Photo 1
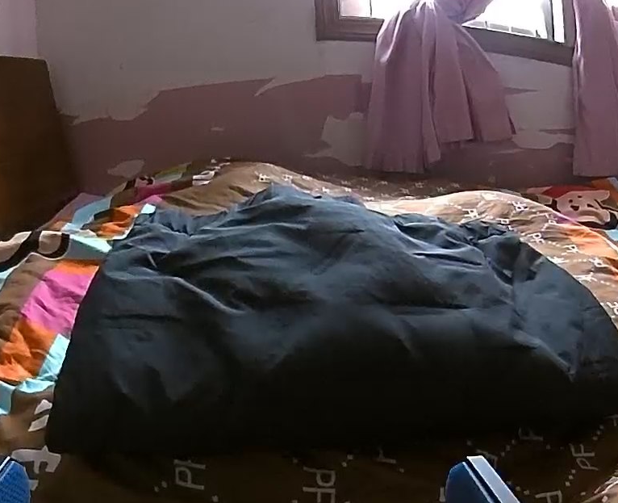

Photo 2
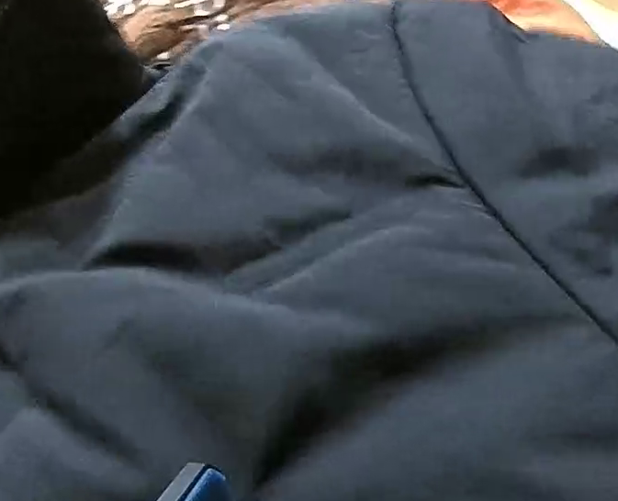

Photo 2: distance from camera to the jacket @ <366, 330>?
about 116 millimetres
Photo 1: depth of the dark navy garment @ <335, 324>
about 357 millimetres
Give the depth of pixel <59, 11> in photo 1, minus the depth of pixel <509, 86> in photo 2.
1208 millimetres
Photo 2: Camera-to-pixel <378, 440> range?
about 106 millimetres
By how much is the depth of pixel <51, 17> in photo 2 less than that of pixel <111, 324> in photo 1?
167 millimetres
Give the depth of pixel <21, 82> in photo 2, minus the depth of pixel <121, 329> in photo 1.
-160 millimetres
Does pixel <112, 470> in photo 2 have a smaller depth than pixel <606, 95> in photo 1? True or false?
true
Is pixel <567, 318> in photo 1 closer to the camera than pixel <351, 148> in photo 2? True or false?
false
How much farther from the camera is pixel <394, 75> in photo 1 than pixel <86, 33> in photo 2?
1223 millimetres
